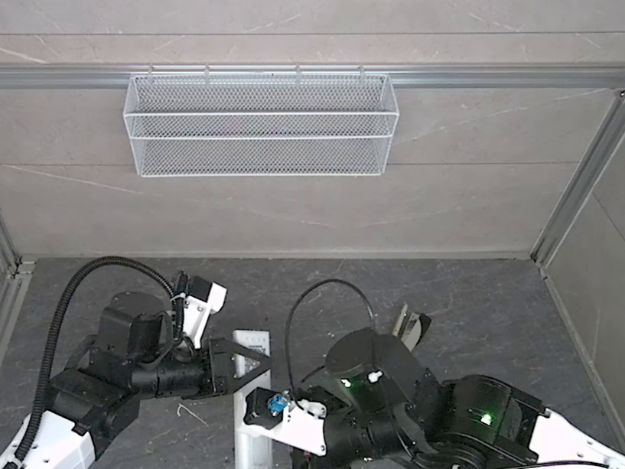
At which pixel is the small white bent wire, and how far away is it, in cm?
(180, 405), 99.9 cm
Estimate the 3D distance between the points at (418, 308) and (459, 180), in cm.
26.9
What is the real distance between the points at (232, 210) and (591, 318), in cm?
74.7
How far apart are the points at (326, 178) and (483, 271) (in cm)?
41.1
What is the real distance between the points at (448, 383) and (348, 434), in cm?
10.5
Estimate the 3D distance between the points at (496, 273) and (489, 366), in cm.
25.2
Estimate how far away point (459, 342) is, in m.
1.091
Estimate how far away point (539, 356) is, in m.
1.072
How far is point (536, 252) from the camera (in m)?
1.254
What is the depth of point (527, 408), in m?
0.459
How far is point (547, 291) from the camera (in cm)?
123.3
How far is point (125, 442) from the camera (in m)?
0.957
